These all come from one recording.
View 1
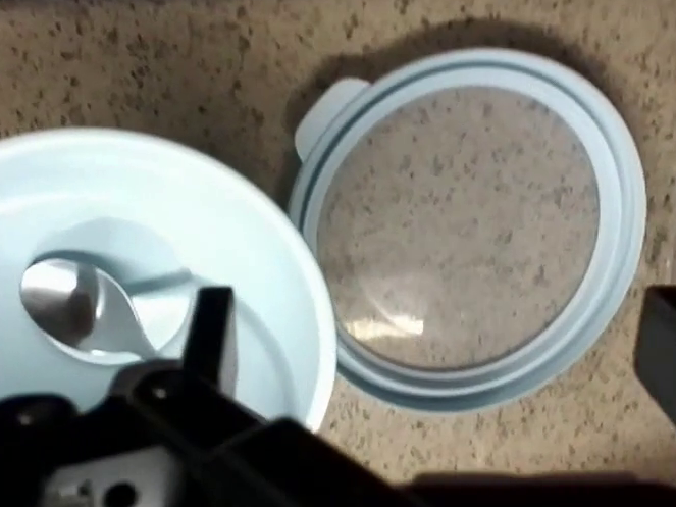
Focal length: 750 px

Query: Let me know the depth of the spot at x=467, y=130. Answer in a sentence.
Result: The camera is 36.7 cm from the spot at x=467, y=130.
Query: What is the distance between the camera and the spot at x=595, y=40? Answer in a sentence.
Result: The depth is 36.7 cm.
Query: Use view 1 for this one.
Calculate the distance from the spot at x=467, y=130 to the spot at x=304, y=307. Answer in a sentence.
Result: That's roughly 13.0 cm.
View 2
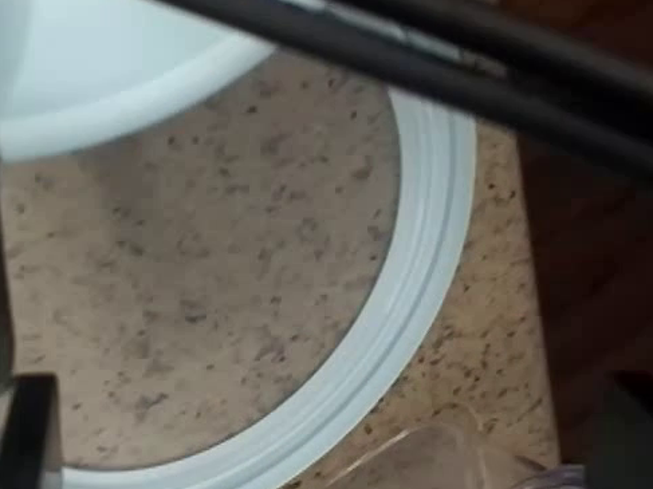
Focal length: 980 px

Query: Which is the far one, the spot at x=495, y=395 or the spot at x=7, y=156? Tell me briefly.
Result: Looks like the spot at x=495, y=395.
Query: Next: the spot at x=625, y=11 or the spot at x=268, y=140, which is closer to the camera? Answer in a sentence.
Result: The spot at x=268, y=140 is the nearer one.
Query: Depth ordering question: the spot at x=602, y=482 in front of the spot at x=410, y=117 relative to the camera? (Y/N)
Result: Y
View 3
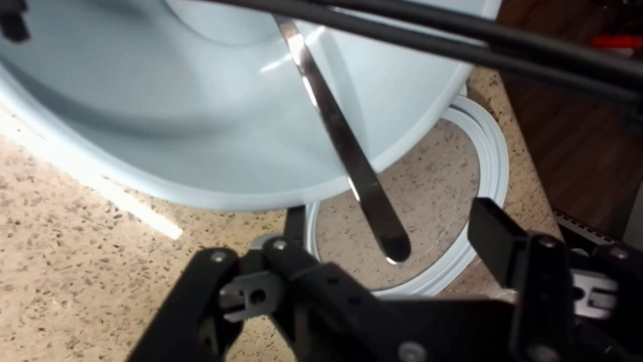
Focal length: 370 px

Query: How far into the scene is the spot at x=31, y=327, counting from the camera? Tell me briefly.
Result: Somewhere near 20.7 cm.
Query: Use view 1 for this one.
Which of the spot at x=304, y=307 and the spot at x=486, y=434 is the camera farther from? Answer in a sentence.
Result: The spot at x=486, y=434 is the more distant one.
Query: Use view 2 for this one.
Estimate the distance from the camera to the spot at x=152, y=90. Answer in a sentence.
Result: The spot at x=152, y=90 sits about 16.8 cm away.
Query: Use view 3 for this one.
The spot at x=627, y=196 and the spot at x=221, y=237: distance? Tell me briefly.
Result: About 273.4 cm apart.
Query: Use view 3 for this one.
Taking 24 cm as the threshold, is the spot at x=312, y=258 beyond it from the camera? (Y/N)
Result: N
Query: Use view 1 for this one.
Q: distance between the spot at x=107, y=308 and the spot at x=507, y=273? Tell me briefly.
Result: Around 20.4 cm.
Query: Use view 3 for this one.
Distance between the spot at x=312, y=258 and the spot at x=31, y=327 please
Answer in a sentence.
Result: It comes to 19.5 cm.
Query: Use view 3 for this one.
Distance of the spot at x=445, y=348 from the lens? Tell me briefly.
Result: Roughly 7.9 cm from the viewpoint.
